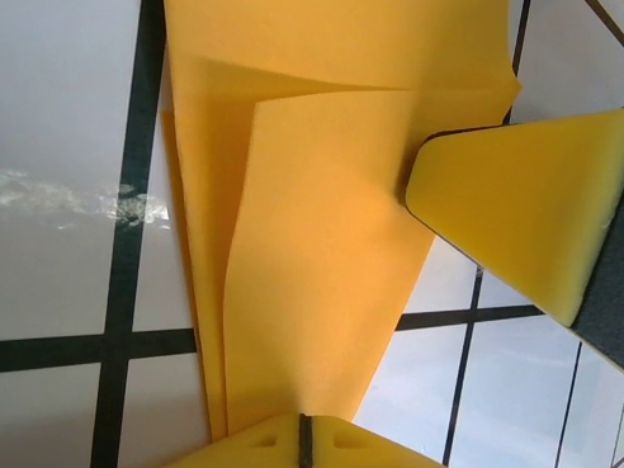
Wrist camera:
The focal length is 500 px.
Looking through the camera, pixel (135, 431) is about 7.1 centimetres away.
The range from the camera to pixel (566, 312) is 7.9 centimetres.
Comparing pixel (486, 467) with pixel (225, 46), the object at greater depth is pixel (486, 467).
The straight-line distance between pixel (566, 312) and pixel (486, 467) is 10.4 centimetres.
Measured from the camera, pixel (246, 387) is 8.3 centimetres away.
